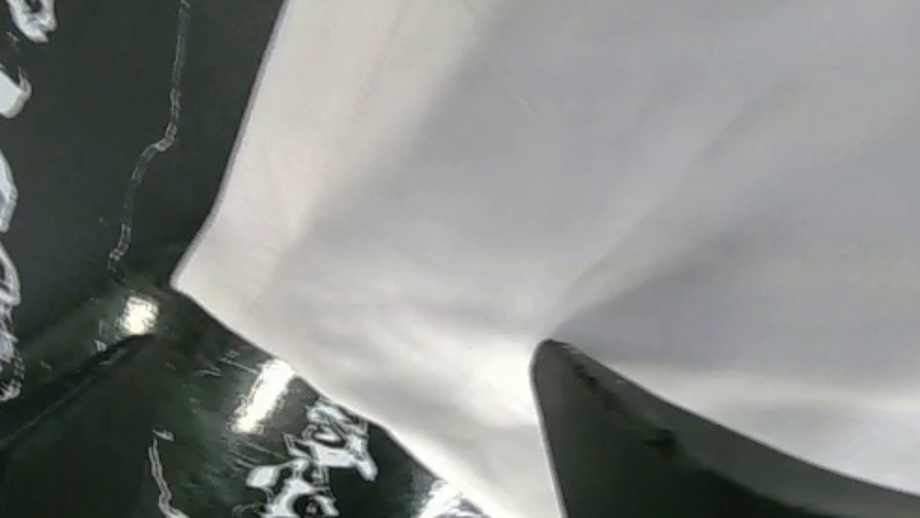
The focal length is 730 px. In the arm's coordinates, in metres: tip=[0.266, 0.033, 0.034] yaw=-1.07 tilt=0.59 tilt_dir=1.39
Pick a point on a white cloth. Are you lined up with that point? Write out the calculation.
White cloth: at (604, 86)
Spot straight below the gripper: (399, 302)
Offset right in the image ~ 0.037 m
Offset up in the image ~ 0.056 m
Image right, in the arm's axes = (cos(yaw), sin(yaw)) = (cos(-1.07), sin(-1.07)) = (0.480, -0.877)
Image up, in the arm's axes = (-sin(yaw), cos(yaw)) = (0.877, 0.480)
Move = offset right * image right + offset up * image up = 0.037 * (0.480, -0.877) + 0.056 * (0.877, 0.480) = (0.067, -0.006) m
New position = tip + move = (0.266, 0.033) + (0.067, -0.006) = (0.333, 0.027) m
Length of the move = sqrt(0.067**2 + (-0.006)**2) = 0.067 m
Lined up (within 0.02 m)? 0.067 >= 0.02, so no
